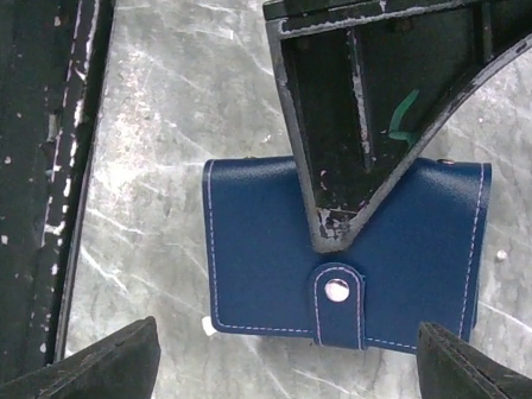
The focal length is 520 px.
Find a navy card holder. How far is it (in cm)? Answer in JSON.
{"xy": [352, 299], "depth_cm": 19.7}
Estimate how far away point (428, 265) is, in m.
0.19
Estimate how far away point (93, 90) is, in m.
0.27
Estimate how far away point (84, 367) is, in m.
0.10
